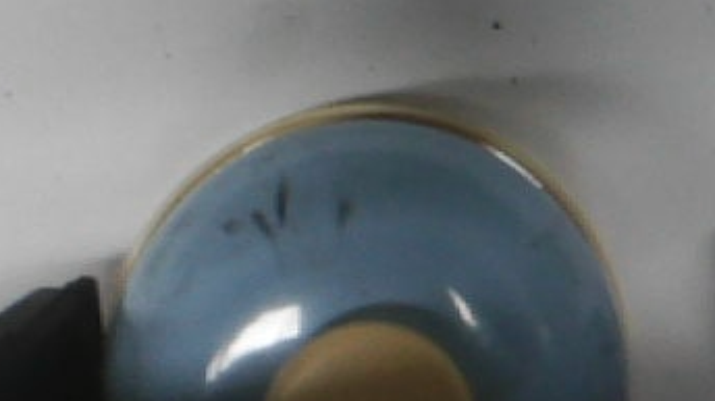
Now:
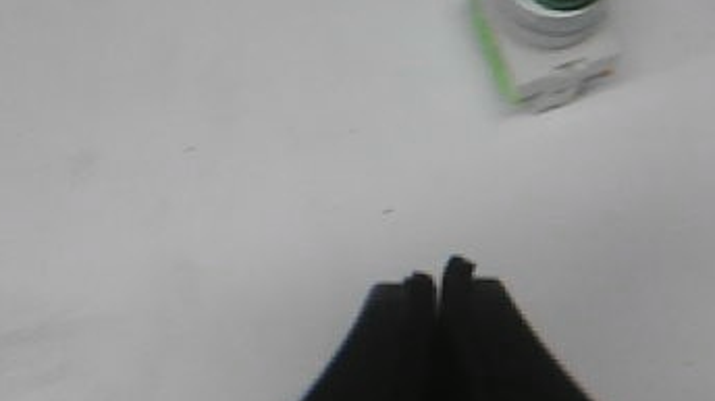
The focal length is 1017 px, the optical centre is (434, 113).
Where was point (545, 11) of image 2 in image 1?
out of view
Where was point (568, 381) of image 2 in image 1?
on the gripper
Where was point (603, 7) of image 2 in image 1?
out of view
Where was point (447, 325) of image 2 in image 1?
on the gripper
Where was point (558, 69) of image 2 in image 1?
out of view
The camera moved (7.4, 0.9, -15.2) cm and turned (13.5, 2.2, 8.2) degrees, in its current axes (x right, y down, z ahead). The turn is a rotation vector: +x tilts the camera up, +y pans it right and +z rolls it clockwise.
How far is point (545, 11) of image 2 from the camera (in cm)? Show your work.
Same point in image 1: out of view, so can't triangulate
Depth by eye ≈ 22.9 cm
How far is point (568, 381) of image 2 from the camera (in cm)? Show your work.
Same point in image 1: it moves with the camera, so can't triangulate
Depth by eye ≈ 9.6 cm
